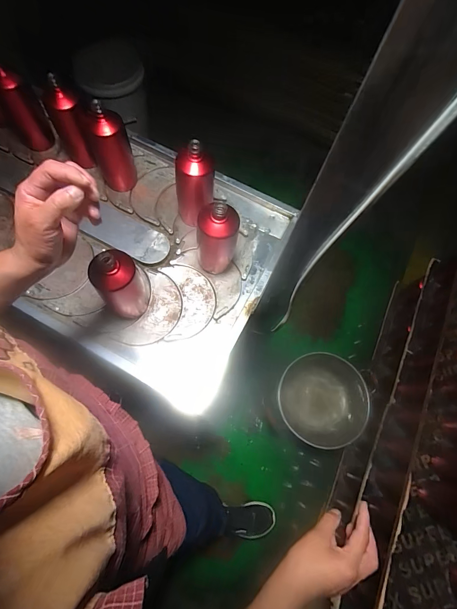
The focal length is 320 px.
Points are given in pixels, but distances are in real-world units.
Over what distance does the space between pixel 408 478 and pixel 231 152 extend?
1931 millimetres

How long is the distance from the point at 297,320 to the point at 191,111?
1.302 meters

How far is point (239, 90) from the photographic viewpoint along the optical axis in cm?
160.1

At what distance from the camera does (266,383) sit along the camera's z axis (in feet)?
4.301

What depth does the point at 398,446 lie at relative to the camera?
945 millimetres

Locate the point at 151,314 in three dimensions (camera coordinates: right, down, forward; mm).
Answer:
(-168, 21, 692)

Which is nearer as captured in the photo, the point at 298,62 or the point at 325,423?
the point at 325,423

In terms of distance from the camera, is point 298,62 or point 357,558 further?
point 298,62

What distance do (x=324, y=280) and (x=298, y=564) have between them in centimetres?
120.3

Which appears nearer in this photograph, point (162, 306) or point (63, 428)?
point (63, 428)

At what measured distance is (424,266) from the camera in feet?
4.906

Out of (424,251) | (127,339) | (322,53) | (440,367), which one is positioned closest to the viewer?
(127,339)

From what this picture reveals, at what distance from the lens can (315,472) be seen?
1400 mm

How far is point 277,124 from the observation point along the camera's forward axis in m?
1.781

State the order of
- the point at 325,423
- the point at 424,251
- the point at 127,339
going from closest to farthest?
1. the point at 127,339
2. the point at 325,423
3. the point at 424,251

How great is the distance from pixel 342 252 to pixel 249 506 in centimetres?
110.9

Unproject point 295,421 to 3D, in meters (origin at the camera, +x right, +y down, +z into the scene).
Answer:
(0.255, 0.442, 1.194)

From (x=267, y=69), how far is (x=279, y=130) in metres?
0.399

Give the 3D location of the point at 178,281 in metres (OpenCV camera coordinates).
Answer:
(-0.115, -0.052, 0.719)

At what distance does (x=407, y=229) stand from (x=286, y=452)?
1.146 meters

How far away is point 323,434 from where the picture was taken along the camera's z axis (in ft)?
3.817

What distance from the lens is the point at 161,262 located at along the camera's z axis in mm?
732

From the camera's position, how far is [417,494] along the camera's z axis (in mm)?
735
